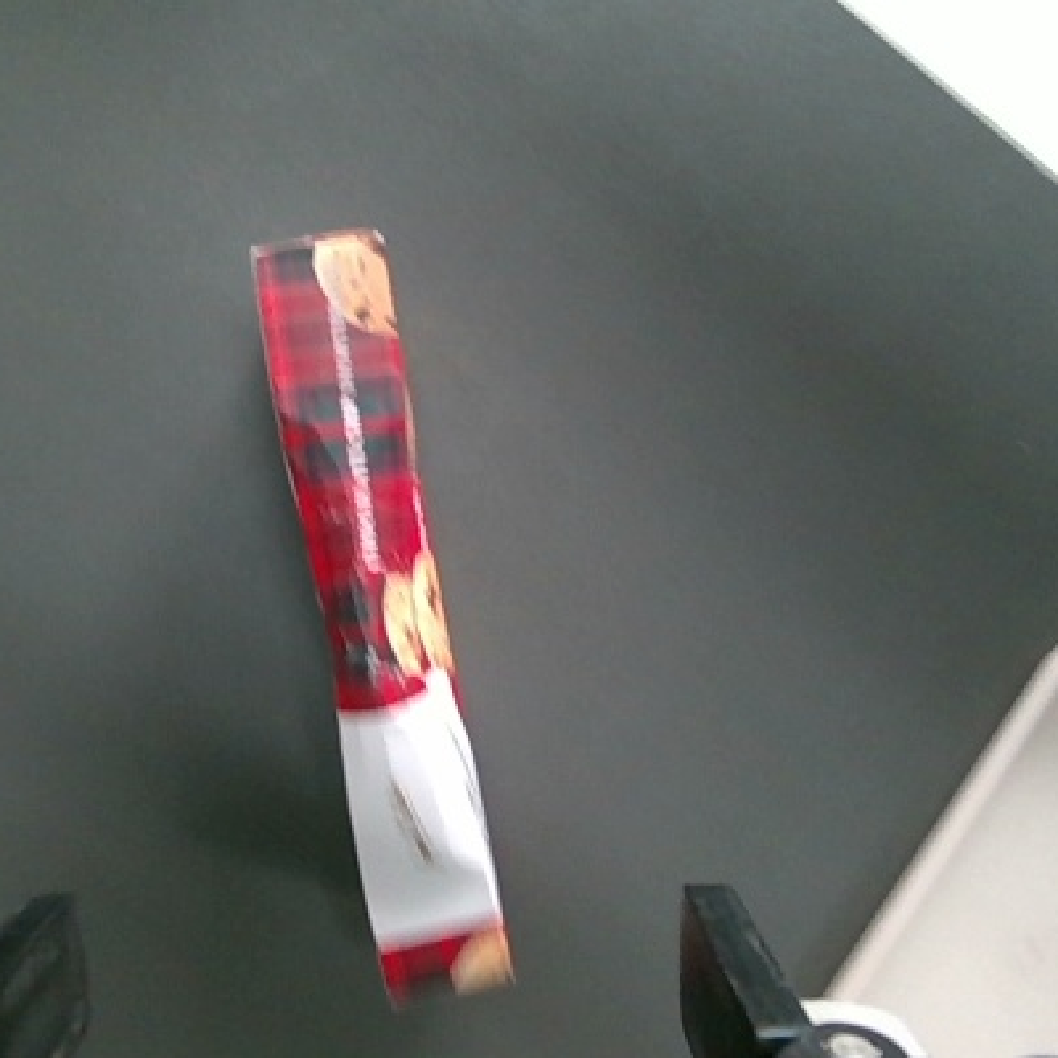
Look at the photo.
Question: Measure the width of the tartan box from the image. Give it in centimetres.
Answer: The tartan box: about 3.8 centimeters.

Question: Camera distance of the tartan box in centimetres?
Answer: Roughly 30.9 centimeters from the viewpoint.

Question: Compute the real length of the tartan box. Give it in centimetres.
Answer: Estimated 23.7 centimeters.

